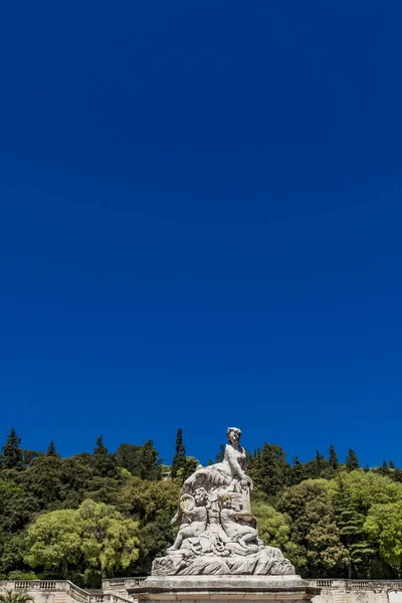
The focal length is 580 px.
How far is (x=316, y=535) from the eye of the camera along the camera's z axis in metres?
44.1

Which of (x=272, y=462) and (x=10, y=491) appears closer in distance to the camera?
(x=10, y=491)

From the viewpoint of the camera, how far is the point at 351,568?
4488cm

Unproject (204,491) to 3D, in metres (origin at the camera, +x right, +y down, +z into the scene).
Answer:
(0.11, 5.94, 18.02)

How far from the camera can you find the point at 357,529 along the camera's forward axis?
45062 mm

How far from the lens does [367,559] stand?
4497 centimetres

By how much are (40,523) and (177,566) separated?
28.5 metres

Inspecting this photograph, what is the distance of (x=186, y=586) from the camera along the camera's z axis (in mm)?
15664

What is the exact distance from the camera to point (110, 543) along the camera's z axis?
133 ft

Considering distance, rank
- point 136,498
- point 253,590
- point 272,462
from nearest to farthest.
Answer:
point 253,590, point 136,498, point 272,462

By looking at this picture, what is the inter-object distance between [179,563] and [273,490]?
49927mm

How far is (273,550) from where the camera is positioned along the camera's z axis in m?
16.5

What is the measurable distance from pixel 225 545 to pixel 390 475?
180ft

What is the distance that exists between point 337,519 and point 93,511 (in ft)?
63.4

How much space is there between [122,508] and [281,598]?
3636 cm

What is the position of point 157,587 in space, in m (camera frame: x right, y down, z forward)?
(-1.19, 7.78, 15.72)

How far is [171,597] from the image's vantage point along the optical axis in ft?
51.4

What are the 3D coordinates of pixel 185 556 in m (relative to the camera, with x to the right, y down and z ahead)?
(-0.45, 7.30, 16.55)

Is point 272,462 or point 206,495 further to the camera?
point 272,462

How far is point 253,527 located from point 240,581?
2.12 metres

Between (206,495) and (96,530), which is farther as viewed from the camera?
(96,530)

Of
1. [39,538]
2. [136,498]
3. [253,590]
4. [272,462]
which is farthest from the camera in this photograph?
[272,462]

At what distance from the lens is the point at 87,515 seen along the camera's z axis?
140 ft
